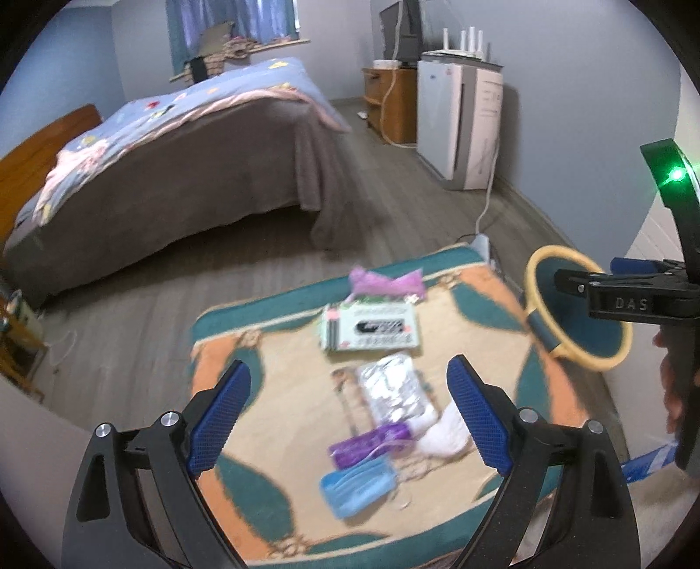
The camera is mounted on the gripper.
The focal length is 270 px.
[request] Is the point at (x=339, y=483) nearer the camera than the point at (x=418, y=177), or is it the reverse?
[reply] the point at (x=339, y=483)
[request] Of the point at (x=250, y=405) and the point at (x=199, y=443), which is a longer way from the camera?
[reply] the point at (x=250, y=405)
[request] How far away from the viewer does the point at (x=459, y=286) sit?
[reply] 40.8 cm
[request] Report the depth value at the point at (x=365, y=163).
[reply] 130.2 cm
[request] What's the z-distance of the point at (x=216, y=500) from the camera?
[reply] 22.0 cm
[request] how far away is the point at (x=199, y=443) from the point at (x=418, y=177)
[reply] 130.4 cm
